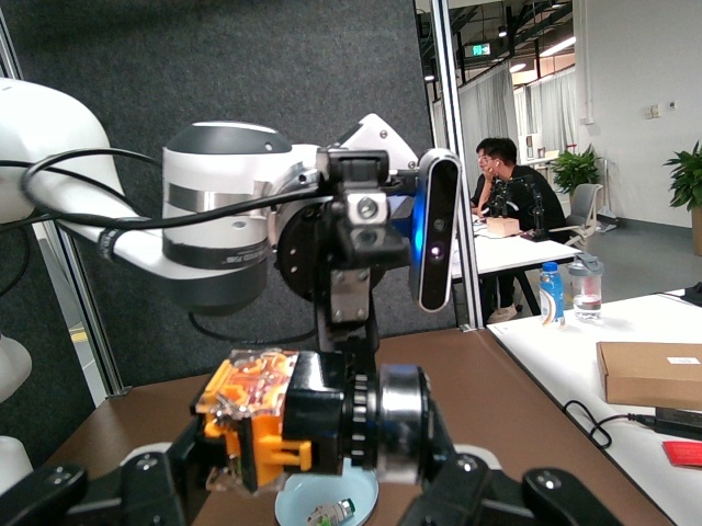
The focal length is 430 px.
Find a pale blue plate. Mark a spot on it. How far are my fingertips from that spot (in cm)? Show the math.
Where the fingertips would meet: pixel (325, 419), depth ~ 16.4 cm
Pale blue plate: pixel (305, 492), depth ~ 75.7 cm
Forward = object depth - fingertip depth = 75.7 - 16.4 = 59.3 cm
Right of the fingertips ~ -7.6 cm
Down from the fingertips ~ 35.0 cm
Straight-line distance = sqrt(forward**2 + right**2 + down**2) = sqrt(59.3**2 + (-7.6)**2 + 35.0**2) = 69.3 cm
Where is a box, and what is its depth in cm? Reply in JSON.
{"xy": [659, 375], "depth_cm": 85.1}
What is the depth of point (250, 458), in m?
0.116
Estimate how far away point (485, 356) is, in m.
1.168
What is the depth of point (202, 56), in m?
1.227
